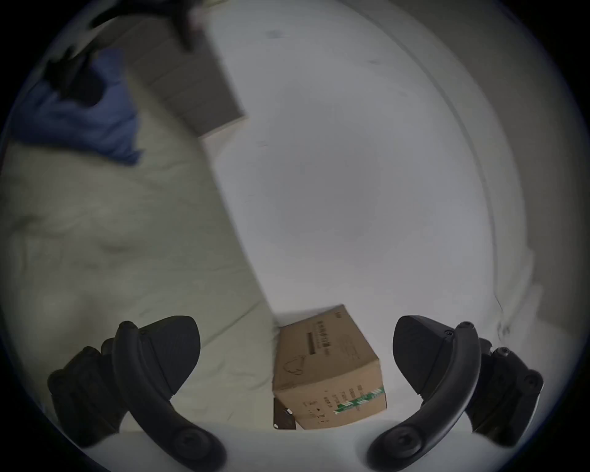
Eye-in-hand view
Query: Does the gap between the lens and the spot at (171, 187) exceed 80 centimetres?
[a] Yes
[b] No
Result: b
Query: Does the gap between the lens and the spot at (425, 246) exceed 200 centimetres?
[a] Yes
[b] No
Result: b
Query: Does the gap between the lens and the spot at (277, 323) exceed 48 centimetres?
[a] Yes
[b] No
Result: a
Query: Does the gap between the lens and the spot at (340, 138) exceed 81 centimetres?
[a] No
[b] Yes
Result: b
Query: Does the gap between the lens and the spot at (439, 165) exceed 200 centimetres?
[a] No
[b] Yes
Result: a
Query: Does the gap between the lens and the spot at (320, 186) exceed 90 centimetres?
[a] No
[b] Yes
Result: b
